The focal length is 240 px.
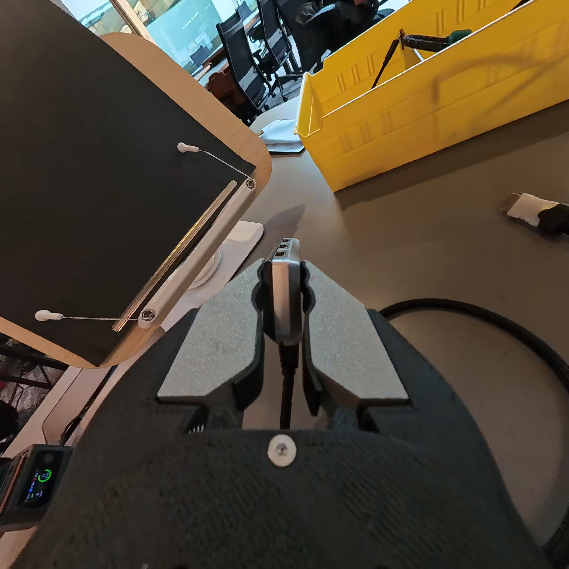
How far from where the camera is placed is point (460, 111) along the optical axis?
0.806 feet

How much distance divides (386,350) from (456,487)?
37 millimetres

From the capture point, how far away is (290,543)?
0.127 feet

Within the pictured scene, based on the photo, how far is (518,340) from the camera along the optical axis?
16.0 cm

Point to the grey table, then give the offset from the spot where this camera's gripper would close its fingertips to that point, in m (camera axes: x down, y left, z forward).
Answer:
[415, 246], offset (-0.023, -0.131, 0.084)

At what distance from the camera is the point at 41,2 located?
25.4 cm

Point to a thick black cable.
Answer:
[492,320]

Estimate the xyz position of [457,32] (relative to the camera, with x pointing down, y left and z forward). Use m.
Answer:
(-0.309, -0.212, 0.293)

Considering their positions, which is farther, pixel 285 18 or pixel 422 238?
pixel 285 18

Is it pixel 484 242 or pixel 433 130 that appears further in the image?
pixel 433 130

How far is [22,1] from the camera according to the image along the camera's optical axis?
250 millimetres

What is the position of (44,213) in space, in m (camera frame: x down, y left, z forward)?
(-0.069, 0.232, 0.232)

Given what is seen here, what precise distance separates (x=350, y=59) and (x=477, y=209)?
32.0 cm

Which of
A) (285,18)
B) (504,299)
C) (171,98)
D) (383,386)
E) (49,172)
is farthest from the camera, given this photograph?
(285,18)

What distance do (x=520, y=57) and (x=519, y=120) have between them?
69 mm

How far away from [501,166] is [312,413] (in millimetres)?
295

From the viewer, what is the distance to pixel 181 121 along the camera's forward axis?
0.944 feet

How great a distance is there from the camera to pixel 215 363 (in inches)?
2.87

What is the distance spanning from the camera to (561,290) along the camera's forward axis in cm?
16.2
